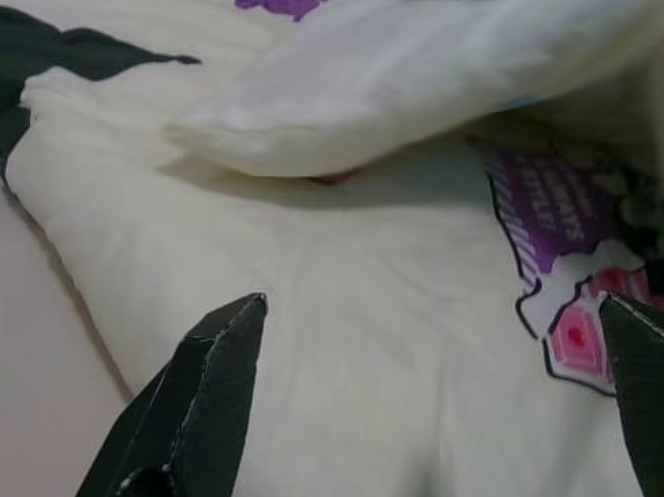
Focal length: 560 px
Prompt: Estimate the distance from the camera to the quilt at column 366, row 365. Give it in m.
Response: around 0.187 m

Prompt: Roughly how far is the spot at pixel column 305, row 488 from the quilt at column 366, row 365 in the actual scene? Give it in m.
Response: around 0.045 m

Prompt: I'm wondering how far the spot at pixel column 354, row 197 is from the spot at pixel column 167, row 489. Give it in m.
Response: around 0.196 m

